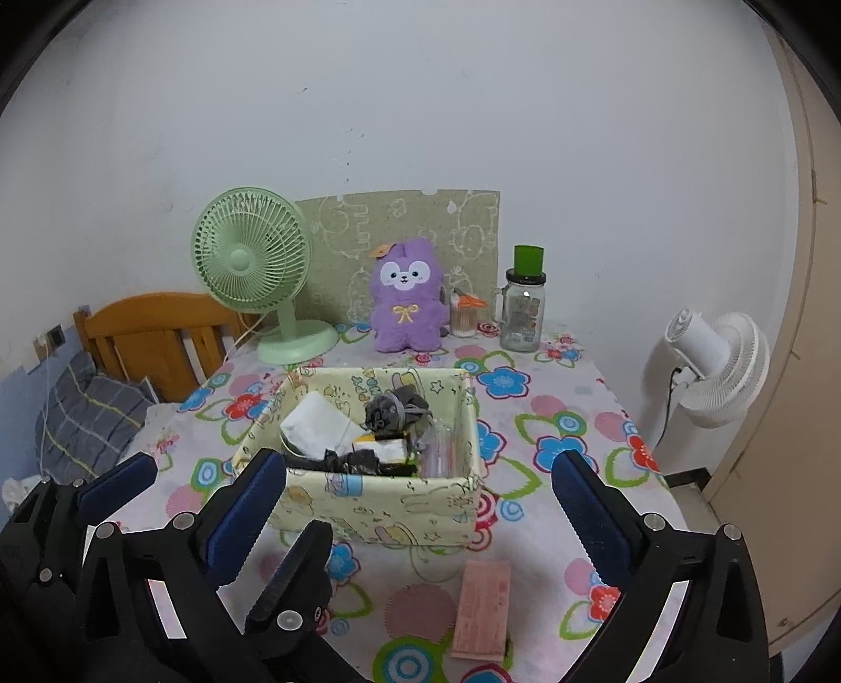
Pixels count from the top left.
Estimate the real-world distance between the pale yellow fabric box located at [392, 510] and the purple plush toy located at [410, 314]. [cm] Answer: 38.5 centimeters
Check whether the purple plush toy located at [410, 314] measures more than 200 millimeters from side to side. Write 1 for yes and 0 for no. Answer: 0
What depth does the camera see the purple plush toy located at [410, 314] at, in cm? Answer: 55.9 centimeters
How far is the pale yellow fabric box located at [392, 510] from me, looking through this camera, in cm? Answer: 22.5 centimeters
